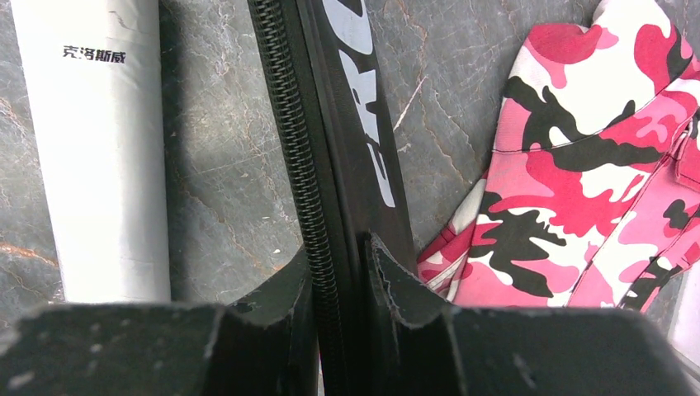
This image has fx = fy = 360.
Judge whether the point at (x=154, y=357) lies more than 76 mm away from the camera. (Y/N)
N
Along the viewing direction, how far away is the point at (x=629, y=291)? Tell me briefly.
The depth of the point at (x=629, y=291) is 362 mm.
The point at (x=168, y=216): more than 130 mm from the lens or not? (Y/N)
Y
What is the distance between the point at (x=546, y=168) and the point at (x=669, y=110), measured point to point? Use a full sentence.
A string stretched from the point at (x=546, y=168) to the point at (x=669, y=110) would measure 108 mm.
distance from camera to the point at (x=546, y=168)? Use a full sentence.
The image puts the point at (x=546, y=168) at a depth of 282 mm.
